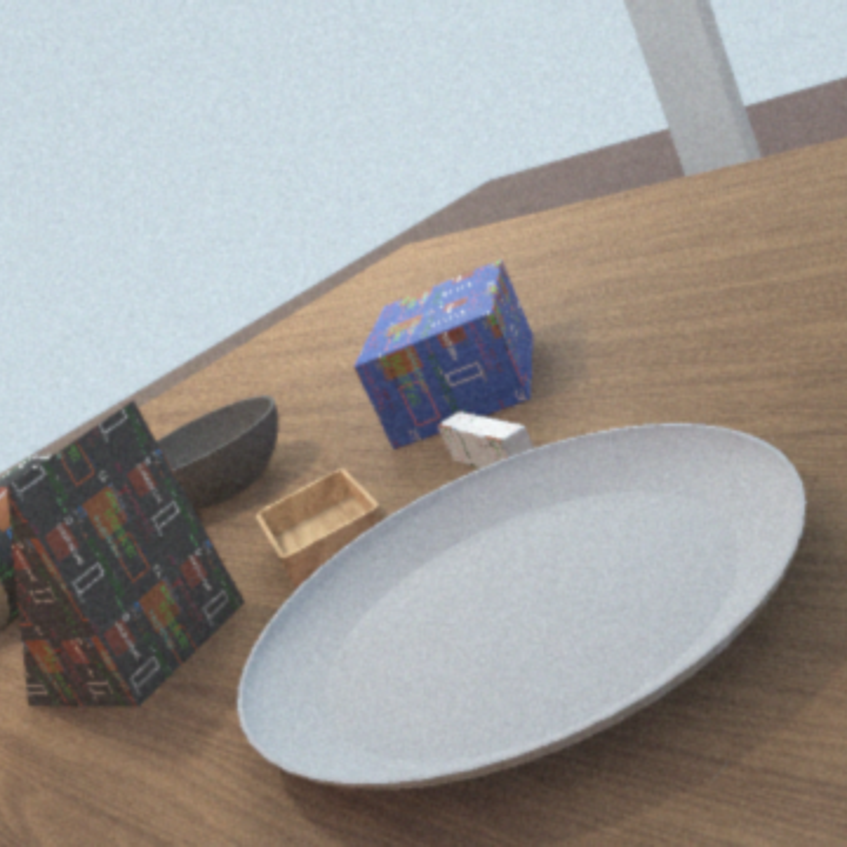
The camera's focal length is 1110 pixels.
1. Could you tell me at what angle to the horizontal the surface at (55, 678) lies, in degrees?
90
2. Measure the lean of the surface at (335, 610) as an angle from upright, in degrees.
65
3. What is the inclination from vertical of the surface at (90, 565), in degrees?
0
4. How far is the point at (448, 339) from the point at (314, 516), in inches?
5.1
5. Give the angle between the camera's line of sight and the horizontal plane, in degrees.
17
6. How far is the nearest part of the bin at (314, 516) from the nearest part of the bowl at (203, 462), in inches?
3.4
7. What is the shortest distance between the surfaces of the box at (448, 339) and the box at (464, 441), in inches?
1.8
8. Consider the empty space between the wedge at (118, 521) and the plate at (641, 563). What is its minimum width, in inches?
2.8
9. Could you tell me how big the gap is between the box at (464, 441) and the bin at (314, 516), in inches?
2.2
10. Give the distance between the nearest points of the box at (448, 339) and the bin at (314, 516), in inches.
2.3
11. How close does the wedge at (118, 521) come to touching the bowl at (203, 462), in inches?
4.1
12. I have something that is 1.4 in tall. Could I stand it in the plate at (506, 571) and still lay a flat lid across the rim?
no
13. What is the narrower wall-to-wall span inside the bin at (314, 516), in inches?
2.0
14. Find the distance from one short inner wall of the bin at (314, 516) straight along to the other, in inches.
3.2
